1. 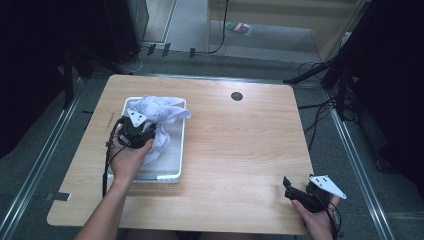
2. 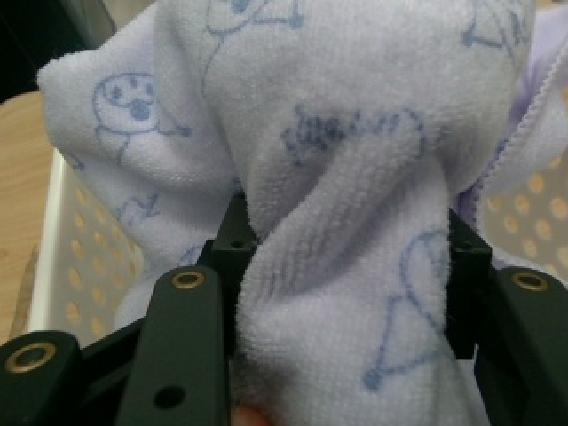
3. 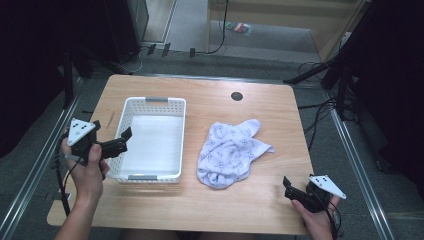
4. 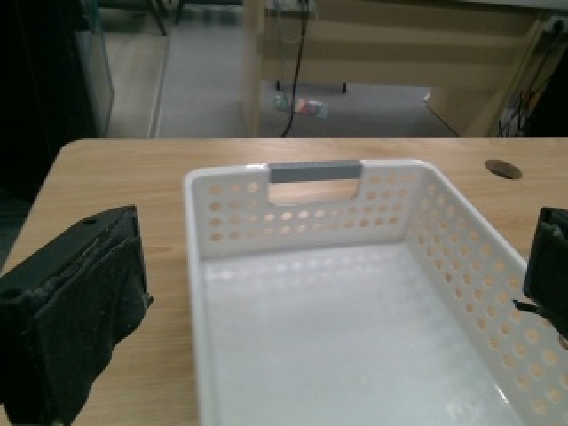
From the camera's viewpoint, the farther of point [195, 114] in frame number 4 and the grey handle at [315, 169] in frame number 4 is point [195, 114] in frame number 4.
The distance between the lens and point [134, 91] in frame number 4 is 84.8in.
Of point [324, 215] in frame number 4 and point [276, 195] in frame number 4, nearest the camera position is point [324, 215] in frame number 4.
